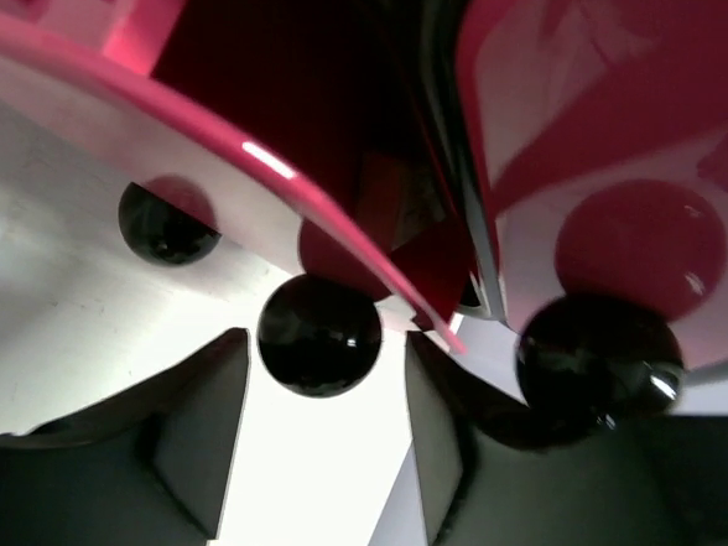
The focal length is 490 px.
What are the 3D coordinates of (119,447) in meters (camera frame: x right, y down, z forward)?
(-0.034, 0.024, 0.065)

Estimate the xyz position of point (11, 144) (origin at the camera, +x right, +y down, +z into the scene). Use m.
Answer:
(-0.097, -0.036, 0.129)

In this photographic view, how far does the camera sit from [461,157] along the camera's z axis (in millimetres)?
65

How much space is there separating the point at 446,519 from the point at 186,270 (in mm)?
156

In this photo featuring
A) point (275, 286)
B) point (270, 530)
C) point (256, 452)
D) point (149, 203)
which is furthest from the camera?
point (270, 530)

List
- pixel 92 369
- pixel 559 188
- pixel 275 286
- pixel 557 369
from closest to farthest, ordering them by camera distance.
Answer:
pixel 559 188 → pixel 557 369 → pixel 92 369 → pixel 275 286

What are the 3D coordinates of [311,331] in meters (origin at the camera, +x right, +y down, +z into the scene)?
(-0.013, 0.014, 0.117)

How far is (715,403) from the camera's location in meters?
0.719

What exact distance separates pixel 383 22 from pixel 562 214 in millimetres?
39

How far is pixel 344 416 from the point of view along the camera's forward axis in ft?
1.468

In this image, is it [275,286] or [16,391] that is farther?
[275,286]

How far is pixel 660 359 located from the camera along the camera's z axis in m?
0.089

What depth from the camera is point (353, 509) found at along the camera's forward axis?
58.6cm

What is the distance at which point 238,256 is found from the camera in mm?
235

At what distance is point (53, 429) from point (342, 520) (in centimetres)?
55.9

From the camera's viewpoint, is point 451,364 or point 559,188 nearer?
point 559,188

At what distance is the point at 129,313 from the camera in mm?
184

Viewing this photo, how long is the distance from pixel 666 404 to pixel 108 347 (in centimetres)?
17.8

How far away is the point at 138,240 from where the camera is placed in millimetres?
140

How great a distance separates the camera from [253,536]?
0.352m

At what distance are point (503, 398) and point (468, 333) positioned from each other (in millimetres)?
776

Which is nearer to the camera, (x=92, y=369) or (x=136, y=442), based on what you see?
(x=136, y=442)

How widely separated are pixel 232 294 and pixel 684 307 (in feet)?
0.639
